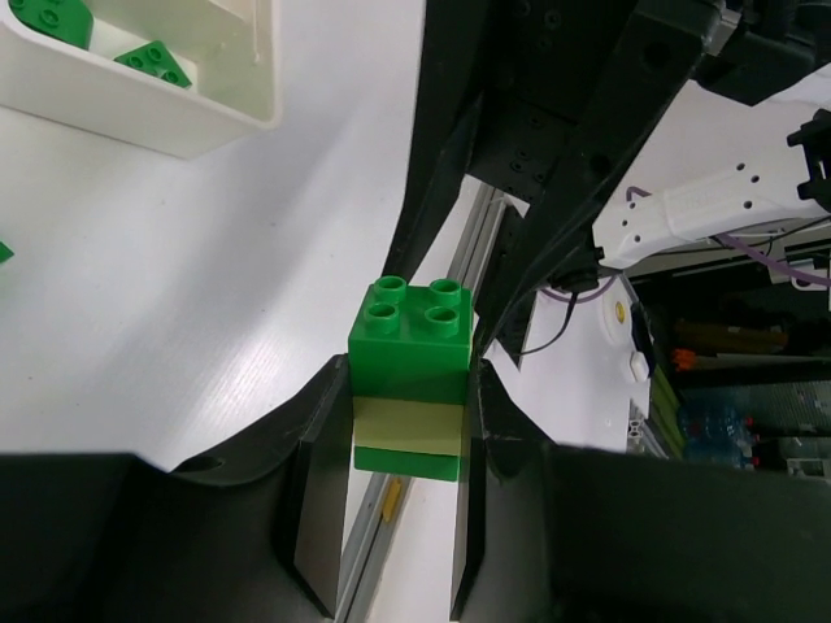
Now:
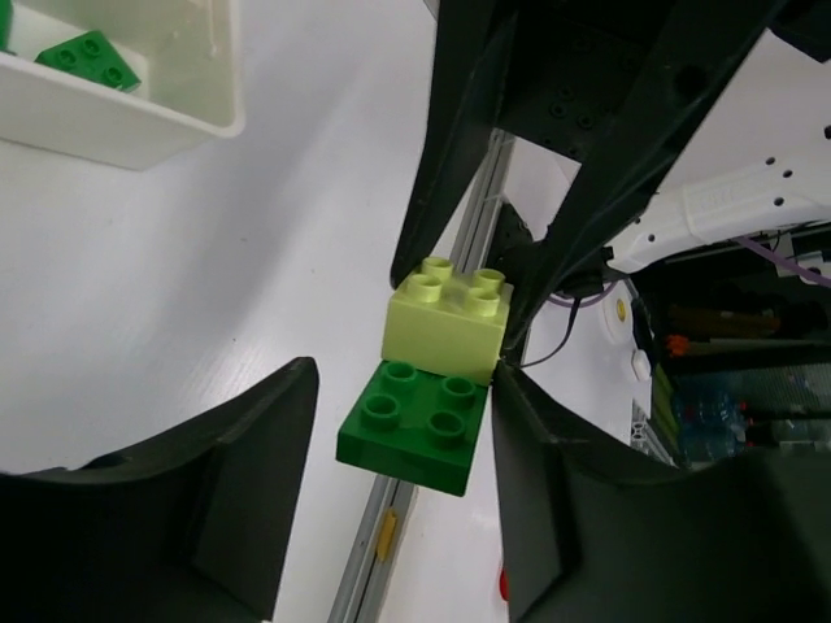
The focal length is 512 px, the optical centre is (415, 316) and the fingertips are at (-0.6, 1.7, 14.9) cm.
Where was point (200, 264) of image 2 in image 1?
[235, 244]
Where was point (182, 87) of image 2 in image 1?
[227, 89]
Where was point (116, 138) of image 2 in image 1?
[174, 129]
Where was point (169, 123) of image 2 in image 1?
[218, 117]
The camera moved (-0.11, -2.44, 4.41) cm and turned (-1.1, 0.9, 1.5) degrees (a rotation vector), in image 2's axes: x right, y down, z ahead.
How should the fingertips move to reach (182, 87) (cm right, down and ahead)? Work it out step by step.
Same point in image 1: (227, 89)
Lens distortion: small
With the camera's turn undone = (227, 89) rotated by (1.1, -0.9, -1.5) degrees = (210, 81)
Disparity in x = 210 - 182 = 28 px
Pixels from centre = 210 - 415 = -205 px
Depth = (focal length · move right - pixels from centre · move ahead) / disparity = (512 · (-0.11) - (-205) · 4.41) / 28 = (-56.32 - (-904.05)) / 28 = 847.73 / 28 = 30.3 cm
Right of the camera ≈ -14.0 cm
Down from the camera ≈ -13.7 cm
From the fingertips = (right, down, depth) - fingertips = (-14.0, -13.7, 30.3) - (-0.6, 1.7, 14.9) = (-13.4, -15.4, 15.4) cm
Between the fingers? no
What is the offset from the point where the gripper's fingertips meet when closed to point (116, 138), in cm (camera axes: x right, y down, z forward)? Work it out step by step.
Same point in image 1: (174, 129)
Lens distortion: small
With the camera's turn undone = (174, 129) rotated by (1.1, -0.9, -1.5) degrees = (157, 123)
Disparity in x = 157 - 116 = 41 px
Pixels from centre = 157 - 415 = -258 px
Depth = (focal length · move right - pixels from centre · move ahead) / disparity = (512 · (-0.11) - (-258) · 4.41) / 41 = (-56.32 - (-1137.78)) / 41 = 1081.46 / 41 = 26.4 cm
Right of the camera ≈ -15.7 cm
Down from the camera ≈ -9.3 cm
From the fingertips = (right, down, depth) - fingertips = (-15.7, -9.3, 26.4) - (-0.6, 1.7, 14.9) = (-15.1, -11.0, 11.5) cm
Between the fingers? no
